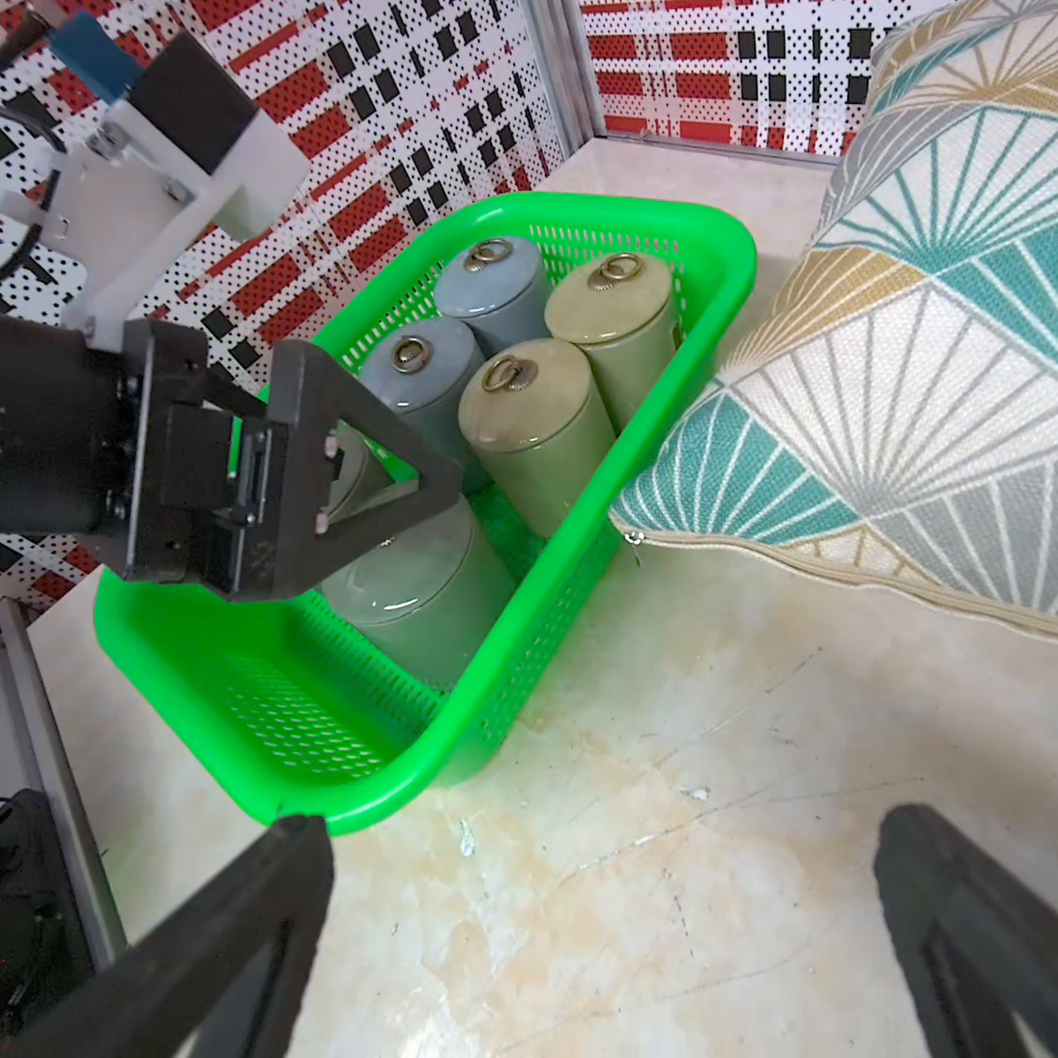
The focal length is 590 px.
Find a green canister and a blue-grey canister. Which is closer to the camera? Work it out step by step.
Green canister: at (425, 592), depth: about 27.4 cm
Blue-grey canister: at (495, 288), depth: about 39.2 cm
Comparison: 27.4 < 39.2
Answer: green canister
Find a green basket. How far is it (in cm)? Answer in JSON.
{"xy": [307, 721], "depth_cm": 31.0}
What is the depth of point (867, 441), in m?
0.207
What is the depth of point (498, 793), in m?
0.303
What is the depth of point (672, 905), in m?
0.256
